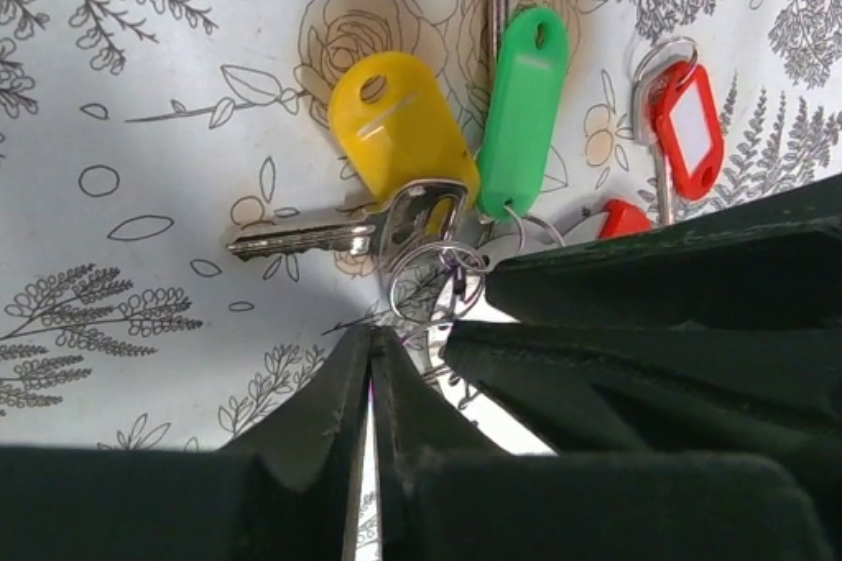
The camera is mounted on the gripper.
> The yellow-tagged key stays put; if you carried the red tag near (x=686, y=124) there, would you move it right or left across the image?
left
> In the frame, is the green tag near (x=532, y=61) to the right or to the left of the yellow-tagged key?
right
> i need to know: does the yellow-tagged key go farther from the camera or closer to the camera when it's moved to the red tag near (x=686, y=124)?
farther
